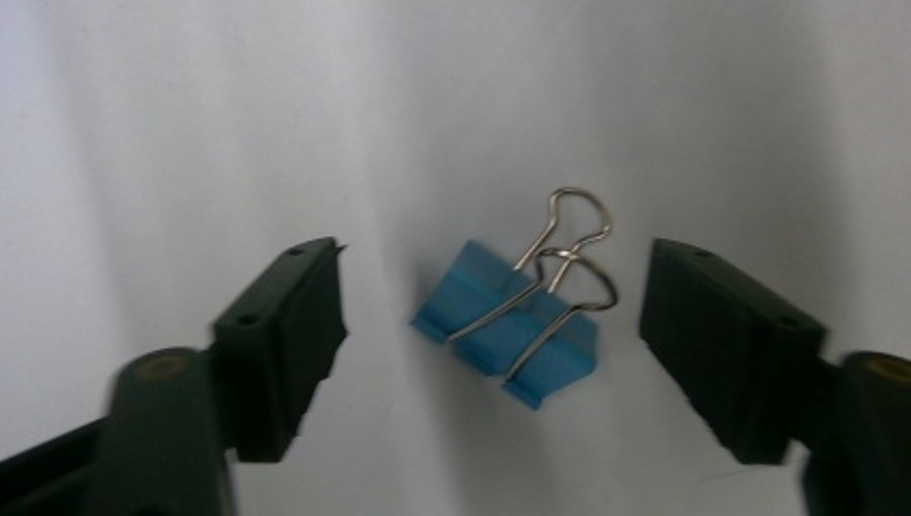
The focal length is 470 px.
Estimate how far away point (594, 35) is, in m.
0.125
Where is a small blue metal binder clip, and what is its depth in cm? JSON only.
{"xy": [521, 334], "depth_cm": 11.6}
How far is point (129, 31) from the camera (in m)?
0.131
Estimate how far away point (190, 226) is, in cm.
13.5
